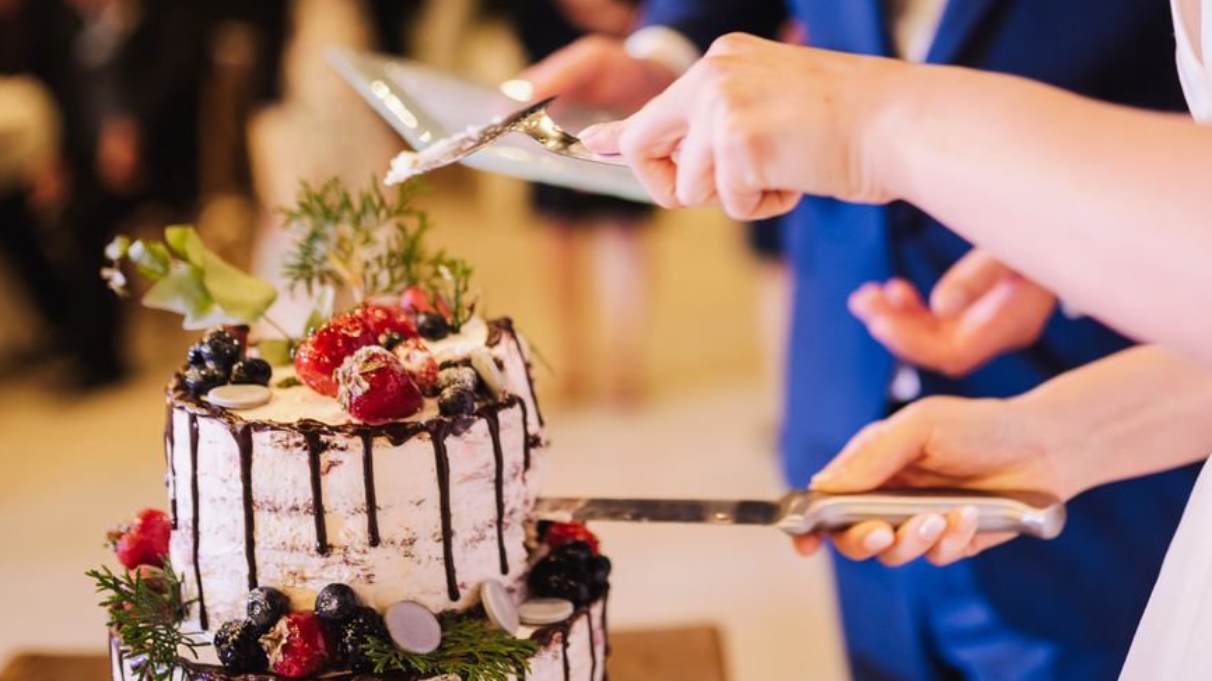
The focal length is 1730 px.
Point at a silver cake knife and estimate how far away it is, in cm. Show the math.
Pixel: (823, 511)
Edges: (536, 508), (1062, 511)
Apparent span = √((1062 − 536)² + (511 − 508)²) = 526 px
Actual span ≈ 23.7 cm
Depth = focal length × actual span / apparent span = 1730 × 23.7 / 526 = 77.9 cm
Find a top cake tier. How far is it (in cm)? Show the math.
Pixel: (356, 491)
Edges: (175, 520), (539, 460)
Apparent span = √((539 − 175)² + (520 − 460)²) = 369 px
Actual span ≈ 15.7 cm
Depth = focal length × actual span / apparent span = 1730 × 15.7 / 369 = 73.6 cm
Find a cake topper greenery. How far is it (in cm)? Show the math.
Pixel: (316, 262)
Edges: (108, 280), (465, 262)
Apparent span = √((465 − 108)² + (280 − 262)²) = 357 px
Actual span ≈ 16.7 cm
Depth = focal length × actual span / apparent span = 1730 × 16.7 / 357 = 80.9 cm
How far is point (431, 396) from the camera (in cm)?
74.6
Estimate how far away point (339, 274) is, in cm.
81.1
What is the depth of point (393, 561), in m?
0.736
